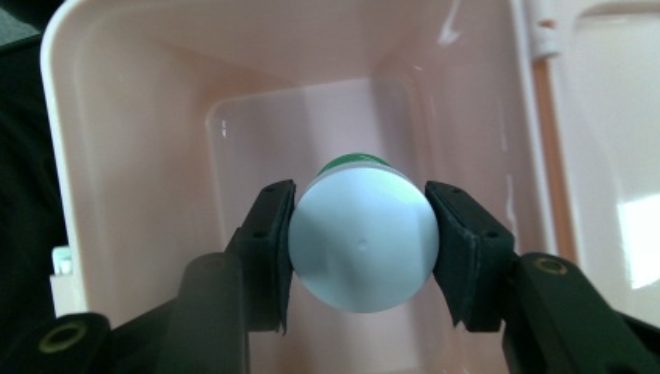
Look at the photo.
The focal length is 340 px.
Is pixel column 369, row 39 in front of the open pink box at column 133, row 156, as seen from the camera? No.
Depth-wise, the white bottle at column 361, row 248 or pixel column 56, row 88: which comes first? Reply in plain English. The white bottle at column 361, row 248, by the look of it.
Along the viewing direction, how far away is pixel column 377, row 61? Answer in a sentence. That's 8.4 inches.
Pixel column 375, row 256 — depth? Tell me briefly. Roughly 3.4 inches from the viewpoint.
How far does pixel column 162, row 120 lie from the point of view of this shot? Answer in a sentence. The camera is 7.1 inches from pixel column 162, row 120.
